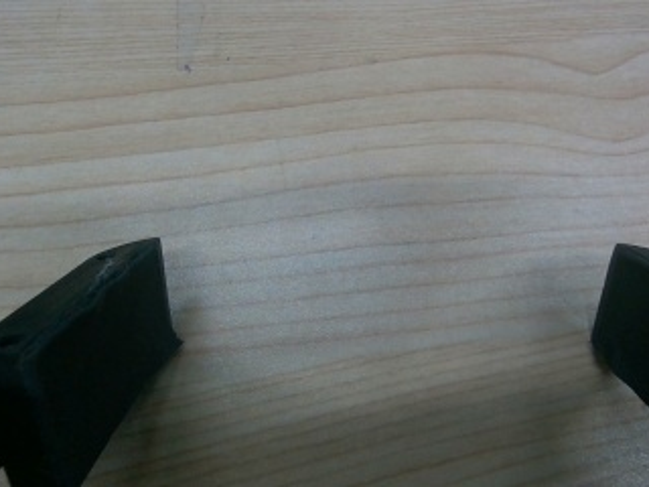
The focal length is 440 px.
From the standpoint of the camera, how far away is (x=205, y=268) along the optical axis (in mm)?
106

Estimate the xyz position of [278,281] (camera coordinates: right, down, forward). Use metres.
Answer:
(-0.011, 0.009, 0.104)

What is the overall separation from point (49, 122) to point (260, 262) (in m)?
0.077

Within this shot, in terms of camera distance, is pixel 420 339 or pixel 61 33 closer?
pixel 420 339

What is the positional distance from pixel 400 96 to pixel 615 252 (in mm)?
73

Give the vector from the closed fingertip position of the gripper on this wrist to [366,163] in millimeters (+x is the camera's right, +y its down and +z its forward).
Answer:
(-3, -29, 4)

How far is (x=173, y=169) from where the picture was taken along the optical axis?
118 millimetres

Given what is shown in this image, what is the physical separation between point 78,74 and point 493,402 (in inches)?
5.71

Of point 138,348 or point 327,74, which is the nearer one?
point 138,348

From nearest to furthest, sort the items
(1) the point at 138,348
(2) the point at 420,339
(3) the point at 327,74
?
(1) the point at 138,348 < (2) the point at 420,339 < (3) the point at 327,74

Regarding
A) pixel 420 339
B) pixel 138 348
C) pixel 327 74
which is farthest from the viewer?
pixel 327 74

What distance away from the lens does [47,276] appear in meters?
0.107

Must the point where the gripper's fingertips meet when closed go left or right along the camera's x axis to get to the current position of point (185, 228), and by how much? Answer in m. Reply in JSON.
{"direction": "left", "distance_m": 0.048}

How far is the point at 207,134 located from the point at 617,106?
0.116 m

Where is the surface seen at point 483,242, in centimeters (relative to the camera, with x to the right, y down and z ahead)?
(3.9, 0.0, 10.6)

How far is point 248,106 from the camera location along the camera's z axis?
0.127 metres

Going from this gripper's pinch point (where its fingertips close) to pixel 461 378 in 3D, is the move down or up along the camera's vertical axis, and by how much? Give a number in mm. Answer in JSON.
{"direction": "down", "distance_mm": 21}

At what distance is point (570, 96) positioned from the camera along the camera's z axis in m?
0.124

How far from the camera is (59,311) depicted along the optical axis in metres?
0.062

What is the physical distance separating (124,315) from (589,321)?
9.5 centimetres

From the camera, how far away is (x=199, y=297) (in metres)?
0.103

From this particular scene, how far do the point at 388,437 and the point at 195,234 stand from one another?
0.065m

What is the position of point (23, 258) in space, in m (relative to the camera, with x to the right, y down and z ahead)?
(-0.073, 0.004, 0.109)

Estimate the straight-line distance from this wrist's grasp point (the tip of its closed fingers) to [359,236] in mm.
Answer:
12

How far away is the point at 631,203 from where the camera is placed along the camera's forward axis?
4.27 inches

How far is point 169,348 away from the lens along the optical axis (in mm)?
94
